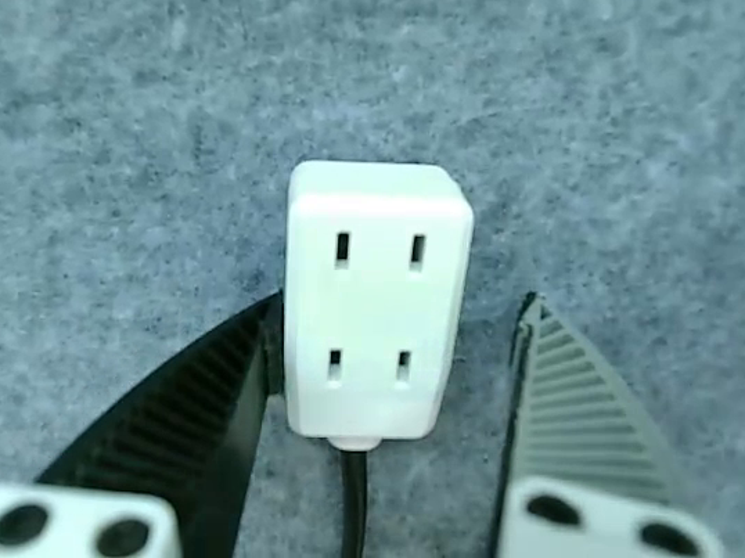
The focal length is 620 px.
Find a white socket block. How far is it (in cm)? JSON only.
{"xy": [377, 231], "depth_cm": 10.0}
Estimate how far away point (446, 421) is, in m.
0.136
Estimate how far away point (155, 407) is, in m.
0.094
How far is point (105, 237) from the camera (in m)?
0.124
